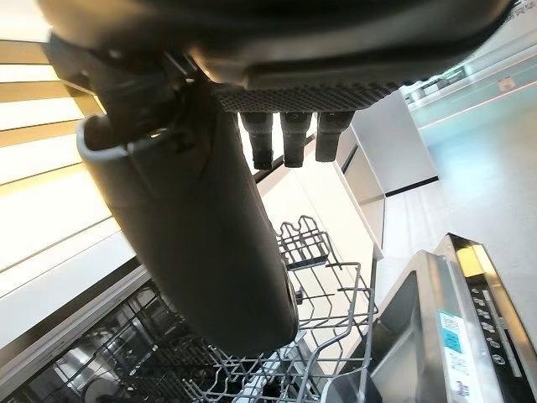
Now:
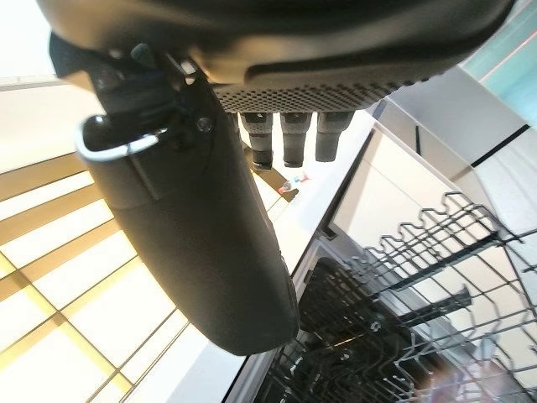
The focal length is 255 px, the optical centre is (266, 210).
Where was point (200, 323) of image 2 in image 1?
on the gripper
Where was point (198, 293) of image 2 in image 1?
moved
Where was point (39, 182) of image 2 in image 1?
out of view
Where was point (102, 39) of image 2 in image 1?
on the gripper
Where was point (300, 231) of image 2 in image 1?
hidden
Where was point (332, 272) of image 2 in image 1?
hidden
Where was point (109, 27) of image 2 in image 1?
on the gripper
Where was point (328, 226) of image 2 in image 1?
hidden
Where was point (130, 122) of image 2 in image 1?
on the gripper
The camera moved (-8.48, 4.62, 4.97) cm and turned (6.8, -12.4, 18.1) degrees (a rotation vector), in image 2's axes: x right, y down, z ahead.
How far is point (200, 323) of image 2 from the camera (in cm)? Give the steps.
In image 1: it moves with the camera, so can't triangulate
Estimated depth ≈ 7.5 cm
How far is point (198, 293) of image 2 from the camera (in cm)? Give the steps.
In image 1: it moved, so can't triangulate
Estimated depth ≈ 6.9 cm
